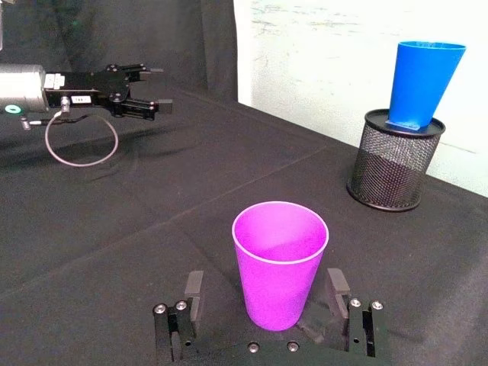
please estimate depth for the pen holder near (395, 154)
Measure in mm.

Looks like 322 mm.

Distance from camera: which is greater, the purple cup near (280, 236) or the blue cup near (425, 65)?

The blue cup is deeper.

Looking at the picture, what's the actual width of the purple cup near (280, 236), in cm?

My estimate is 5.4 cm.

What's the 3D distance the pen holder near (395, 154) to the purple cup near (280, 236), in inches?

approx 6.9 in

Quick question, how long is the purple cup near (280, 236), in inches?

I'd say 3.6 in.

